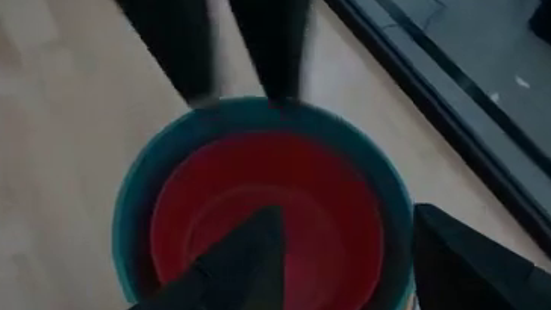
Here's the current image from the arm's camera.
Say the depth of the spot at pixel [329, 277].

10.6 inches.

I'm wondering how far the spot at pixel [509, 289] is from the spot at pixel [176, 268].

8.4 inches.

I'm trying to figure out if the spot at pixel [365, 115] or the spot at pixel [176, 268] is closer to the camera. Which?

The spot at pixel [176, 268].

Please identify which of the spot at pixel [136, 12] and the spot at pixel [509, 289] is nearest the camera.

The spot at pixel [509, 289].

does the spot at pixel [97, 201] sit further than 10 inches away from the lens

Yep.

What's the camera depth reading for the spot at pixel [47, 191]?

15.6 inches.

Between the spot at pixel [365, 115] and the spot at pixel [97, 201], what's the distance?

10.6 inches.

